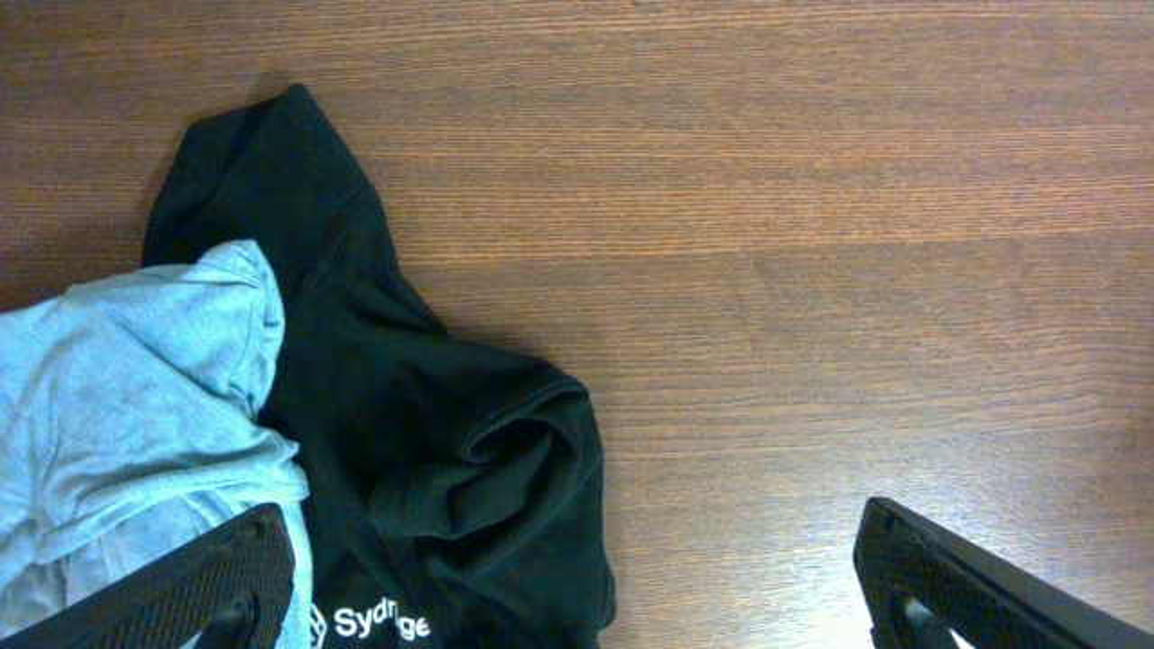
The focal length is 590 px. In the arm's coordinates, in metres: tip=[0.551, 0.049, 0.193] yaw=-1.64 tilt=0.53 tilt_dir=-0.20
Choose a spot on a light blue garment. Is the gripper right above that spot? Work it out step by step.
Light blue garment: at (137, 359)
Where the gripper would land: (547, 425)
Offset right in the image: about -0.166 m
Offset up in the image: about 0.027 m
Image right, in the arm's axes = (cos(yaw), sin(yaw)) = (cos(-1.64), sin(-1.64)) = (-0.069, -0.998)
Image up, in the arm's axes = (-sin(yaw), cos(yaw)) = (0.998, -0.069)
Move = offset right * image right + offset up * image up = -0.166 * (-0.069, -0.998) + 0.027 * (0.998, -0.069) = (0.038, 0.164) m
Goal = tip + move = (0.551, 0.049) + (0.038, 0.164) = (0.589, 0.213) m
Length of the move = sqrt(0.038^2 + 0.164^2) = 0.168 m
Lined up (within 0.02 m)? 0.168 >= 0.02, so no
